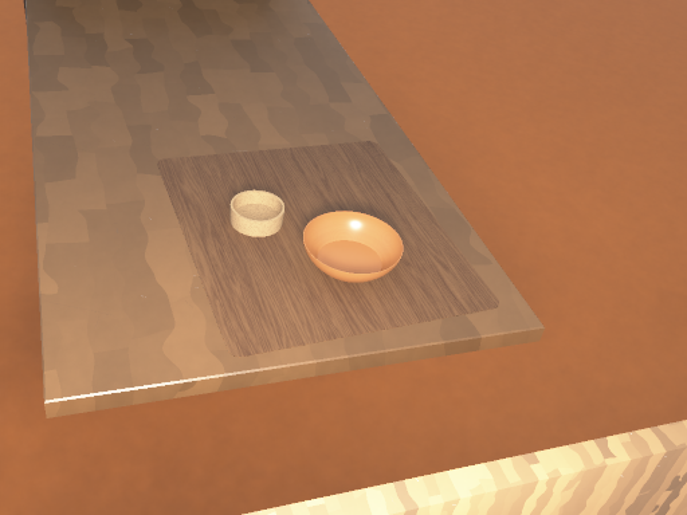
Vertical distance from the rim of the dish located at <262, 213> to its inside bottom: 22 mm
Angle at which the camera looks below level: 39°
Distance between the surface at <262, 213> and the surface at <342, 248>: 135 mm
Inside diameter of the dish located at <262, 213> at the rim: 71 mm
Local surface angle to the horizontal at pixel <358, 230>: 51°
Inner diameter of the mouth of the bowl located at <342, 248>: 136 mm
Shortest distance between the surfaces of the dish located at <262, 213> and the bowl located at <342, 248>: 50 mm
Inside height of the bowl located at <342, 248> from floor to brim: 34 mm
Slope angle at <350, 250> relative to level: 0°
